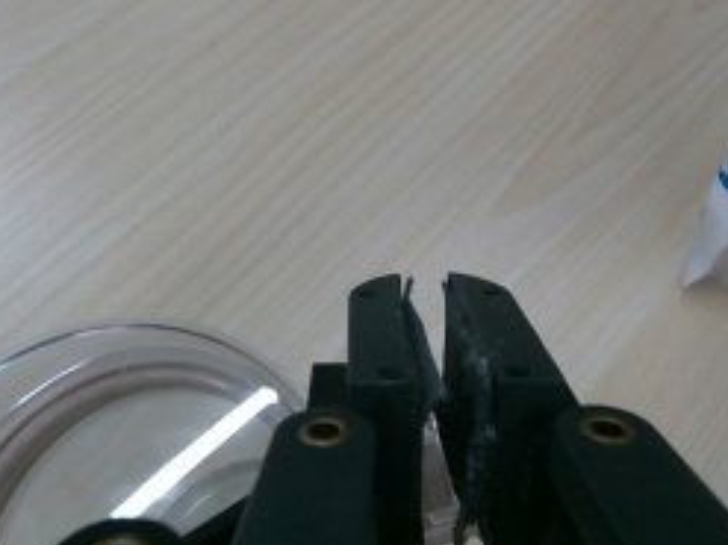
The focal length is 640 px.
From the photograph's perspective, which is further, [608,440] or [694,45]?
[694,45]

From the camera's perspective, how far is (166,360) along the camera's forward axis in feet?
0.733

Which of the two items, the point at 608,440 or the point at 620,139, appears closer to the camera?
the point at 608,440

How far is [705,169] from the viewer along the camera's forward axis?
24.2 centimetres

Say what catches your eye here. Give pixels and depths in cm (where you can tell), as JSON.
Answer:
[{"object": "glass dish", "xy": [28, 446]}, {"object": "tabletop", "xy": [266, 107], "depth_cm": 27.6}]

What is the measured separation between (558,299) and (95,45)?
24.2 cm

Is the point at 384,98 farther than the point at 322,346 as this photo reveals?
Yes

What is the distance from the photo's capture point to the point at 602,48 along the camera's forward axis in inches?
10.84

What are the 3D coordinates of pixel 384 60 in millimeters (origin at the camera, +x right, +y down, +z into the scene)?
(9, -93, 283)

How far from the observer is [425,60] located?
0.920ft

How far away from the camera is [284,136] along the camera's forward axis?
0.267m

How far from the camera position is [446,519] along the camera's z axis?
0.285 feet

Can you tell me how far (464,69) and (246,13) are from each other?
109 mm

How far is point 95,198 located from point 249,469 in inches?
5.13

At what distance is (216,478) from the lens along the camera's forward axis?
8.02 inches

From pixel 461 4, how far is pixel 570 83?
6.7 centimetres

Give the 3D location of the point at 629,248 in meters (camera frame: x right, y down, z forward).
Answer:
(0.095, -0.008, 0.228)

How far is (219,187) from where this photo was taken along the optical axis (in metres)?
0.258
